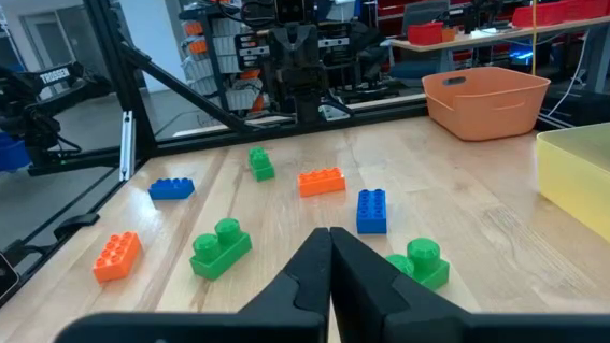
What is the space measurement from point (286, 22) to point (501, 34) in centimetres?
224.9

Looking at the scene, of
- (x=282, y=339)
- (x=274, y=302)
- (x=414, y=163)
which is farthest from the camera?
(x=414, y=163)

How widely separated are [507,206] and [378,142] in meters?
0.271

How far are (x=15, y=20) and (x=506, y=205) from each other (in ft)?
17.487

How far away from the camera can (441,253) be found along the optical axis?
338mm

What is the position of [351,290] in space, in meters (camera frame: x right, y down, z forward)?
(0.010, 0.026, 0.076)

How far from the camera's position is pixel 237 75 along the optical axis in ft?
10.335

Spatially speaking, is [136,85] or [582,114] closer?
[136,85]

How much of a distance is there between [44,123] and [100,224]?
14.21 inches

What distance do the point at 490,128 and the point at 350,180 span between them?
23.7cm

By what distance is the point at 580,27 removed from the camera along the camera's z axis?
2262 millimetres

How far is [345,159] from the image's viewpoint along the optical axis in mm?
578

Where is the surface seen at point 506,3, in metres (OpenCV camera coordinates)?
(1.552, -1.296, 2.758)

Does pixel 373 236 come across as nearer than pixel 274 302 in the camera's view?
No

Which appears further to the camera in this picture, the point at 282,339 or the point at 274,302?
the point at 274,302

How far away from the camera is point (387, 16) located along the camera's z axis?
417.4 cm

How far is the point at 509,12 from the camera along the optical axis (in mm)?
2842

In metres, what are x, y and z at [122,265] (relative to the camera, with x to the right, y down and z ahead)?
(-0.199, 0.102, 0.367)

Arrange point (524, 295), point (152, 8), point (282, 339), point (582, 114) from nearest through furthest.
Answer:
point (282, 339), point (524, 295), point (582, 114), point (152, 8)

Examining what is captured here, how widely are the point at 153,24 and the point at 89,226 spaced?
4921mm

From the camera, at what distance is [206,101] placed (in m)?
0.718

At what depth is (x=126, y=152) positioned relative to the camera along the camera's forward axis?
678 mm

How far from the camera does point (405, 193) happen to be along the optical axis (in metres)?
0.453
